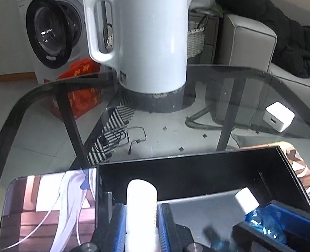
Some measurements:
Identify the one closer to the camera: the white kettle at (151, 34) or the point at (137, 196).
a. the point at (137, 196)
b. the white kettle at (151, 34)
a. the point at (137, 196)
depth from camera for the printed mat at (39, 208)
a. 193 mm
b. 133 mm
a. 193 mm
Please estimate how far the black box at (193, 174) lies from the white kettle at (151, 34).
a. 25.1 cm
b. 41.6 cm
a. 25.1 cm
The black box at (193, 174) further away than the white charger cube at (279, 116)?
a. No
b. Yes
a. No
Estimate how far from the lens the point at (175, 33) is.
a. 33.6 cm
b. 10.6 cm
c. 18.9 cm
a. 33.6 cm
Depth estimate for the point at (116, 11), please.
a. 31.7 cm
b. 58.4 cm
a. 31.7 cm
